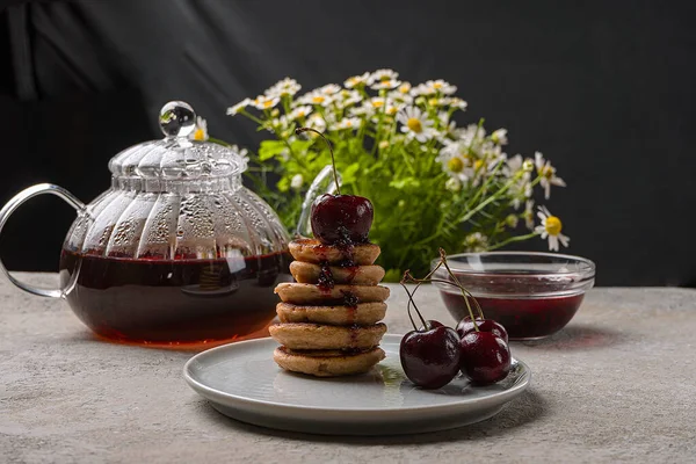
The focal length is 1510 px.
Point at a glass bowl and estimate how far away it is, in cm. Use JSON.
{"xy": [519, 289], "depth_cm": 91.6}
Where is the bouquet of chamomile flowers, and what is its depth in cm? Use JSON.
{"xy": [401, 167], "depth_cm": 122.3}
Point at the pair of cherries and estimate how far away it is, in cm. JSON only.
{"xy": [454, 345], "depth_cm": 76.4}
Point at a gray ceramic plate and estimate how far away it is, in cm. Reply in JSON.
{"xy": [340, 398], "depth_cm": 75.0}
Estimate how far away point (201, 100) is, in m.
1.611
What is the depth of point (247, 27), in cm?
159.7
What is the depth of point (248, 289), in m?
0.895
